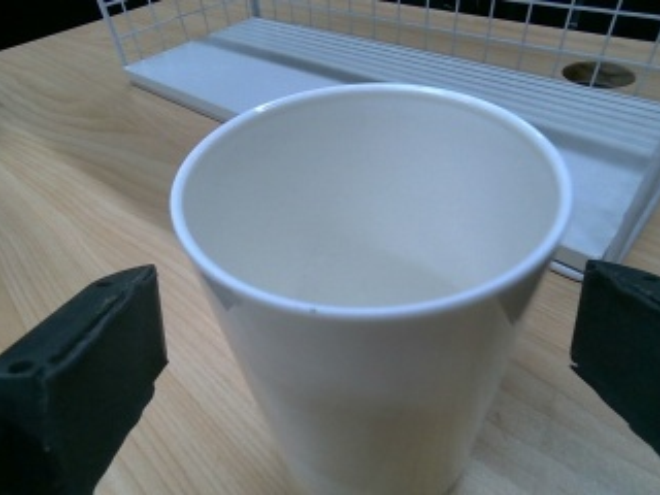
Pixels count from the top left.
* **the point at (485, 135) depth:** 10 cm
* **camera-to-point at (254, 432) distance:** 16 cm
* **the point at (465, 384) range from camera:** 9 cm
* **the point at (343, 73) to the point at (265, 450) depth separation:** 18 cm
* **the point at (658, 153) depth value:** 15 cm
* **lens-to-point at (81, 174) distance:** 29 cm
